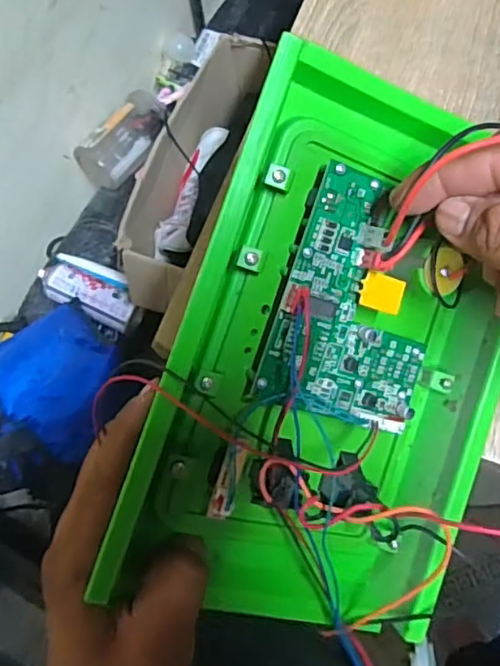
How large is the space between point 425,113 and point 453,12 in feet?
0.707

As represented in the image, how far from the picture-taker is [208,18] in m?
1.210

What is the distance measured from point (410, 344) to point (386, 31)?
267 mm

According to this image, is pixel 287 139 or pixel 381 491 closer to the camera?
pixel 287 139

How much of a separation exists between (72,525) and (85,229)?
891mm

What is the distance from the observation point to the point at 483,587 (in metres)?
0.987

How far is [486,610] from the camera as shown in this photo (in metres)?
0.976

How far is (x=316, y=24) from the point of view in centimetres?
43.1

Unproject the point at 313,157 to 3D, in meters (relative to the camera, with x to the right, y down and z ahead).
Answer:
(0.030, -0.083, 0.273)

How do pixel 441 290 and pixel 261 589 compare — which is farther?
pixel 261 589

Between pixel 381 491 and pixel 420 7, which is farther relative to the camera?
pixel 420 7

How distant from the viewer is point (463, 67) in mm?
410

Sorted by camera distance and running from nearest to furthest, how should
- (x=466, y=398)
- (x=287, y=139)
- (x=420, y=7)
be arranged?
(x=287, y=139) → (x=466, y=398) → (x=420, y=7)

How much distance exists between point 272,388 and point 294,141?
0.115m

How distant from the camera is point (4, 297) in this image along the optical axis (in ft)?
3.544

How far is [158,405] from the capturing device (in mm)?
261

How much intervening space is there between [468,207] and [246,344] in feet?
0.389

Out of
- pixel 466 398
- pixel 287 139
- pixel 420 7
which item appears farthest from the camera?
pixel 420 7

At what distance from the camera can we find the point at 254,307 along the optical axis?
285mm

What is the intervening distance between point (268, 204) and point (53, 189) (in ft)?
2.937

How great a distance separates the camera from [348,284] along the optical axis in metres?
0.280

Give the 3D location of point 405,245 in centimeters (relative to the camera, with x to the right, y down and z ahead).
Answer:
(6.9, -4.0, 26.1)

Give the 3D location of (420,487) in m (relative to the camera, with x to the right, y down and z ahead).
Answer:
(0.091, 0.079, 0.331)
